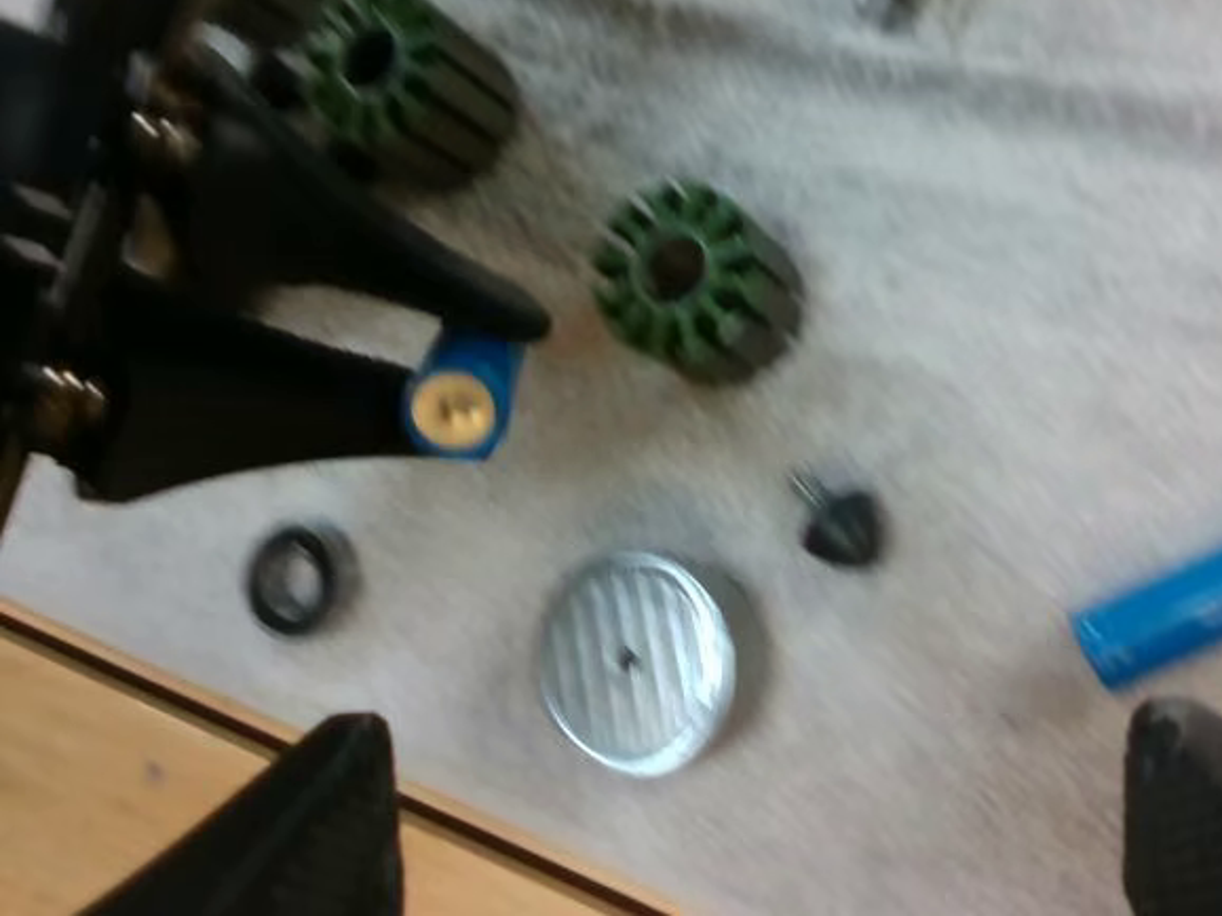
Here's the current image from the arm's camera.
| object width the metal fixture near [701, 292] | 5.0 centimetres |
